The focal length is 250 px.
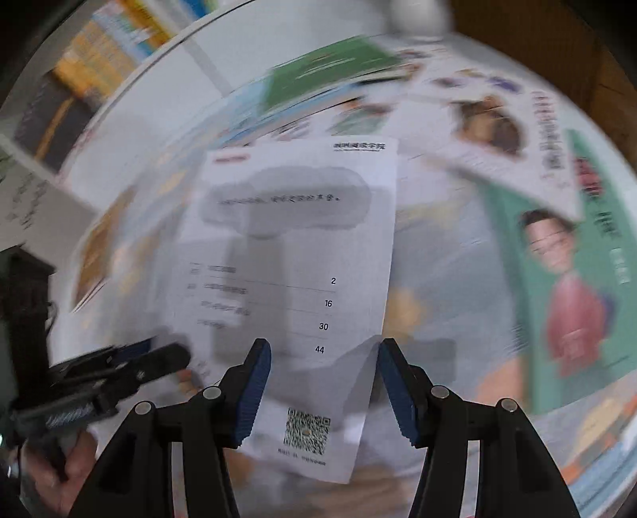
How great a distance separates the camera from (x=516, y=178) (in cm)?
11.6

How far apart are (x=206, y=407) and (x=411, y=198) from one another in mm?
154

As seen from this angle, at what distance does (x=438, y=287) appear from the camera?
122 millimetres

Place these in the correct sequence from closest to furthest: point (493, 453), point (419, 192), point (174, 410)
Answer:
1. point (493, 453)
2. point (174, 410)
3. point (419, 192)

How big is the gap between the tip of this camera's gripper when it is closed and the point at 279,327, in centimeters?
3.5

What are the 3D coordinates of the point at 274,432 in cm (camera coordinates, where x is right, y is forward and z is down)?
(-2.9, 13.2, 9.6)

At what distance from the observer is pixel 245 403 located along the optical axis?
0.079m

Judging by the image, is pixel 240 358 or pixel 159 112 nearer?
pixel 240 358

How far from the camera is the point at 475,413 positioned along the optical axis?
66mm

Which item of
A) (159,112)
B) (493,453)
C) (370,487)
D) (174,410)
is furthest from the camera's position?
(159,112)

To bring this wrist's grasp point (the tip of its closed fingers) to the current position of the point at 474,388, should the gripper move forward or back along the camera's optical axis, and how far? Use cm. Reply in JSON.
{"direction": "back", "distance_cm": 3.0}

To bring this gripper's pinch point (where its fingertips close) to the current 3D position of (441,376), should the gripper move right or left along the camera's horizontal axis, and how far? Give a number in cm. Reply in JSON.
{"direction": "right", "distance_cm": 6.0}

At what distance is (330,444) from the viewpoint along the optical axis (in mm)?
119

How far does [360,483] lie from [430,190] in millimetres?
183

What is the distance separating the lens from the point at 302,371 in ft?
0.450

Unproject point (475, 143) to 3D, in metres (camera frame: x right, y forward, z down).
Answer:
(0.114, 0.135, -0.101)

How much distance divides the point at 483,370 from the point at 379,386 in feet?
0.185

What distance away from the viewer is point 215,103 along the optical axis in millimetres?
408

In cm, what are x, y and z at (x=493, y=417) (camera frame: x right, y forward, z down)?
(6.1, 6.2, 4.9)

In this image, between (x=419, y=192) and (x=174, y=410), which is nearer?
(x=174, y=410)

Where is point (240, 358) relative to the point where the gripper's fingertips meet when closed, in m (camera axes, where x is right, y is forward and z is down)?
(-0.056, 0.026, 0.017)

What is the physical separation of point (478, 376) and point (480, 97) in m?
0.232

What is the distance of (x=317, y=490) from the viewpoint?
0.358ft

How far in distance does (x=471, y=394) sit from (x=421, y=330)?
0.148 ft

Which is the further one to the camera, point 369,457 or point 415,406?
point 369,457

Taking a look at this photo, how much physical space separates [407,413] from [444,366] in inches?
1.86

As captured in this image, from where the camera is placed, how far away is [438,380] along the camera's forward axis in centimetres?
10.8
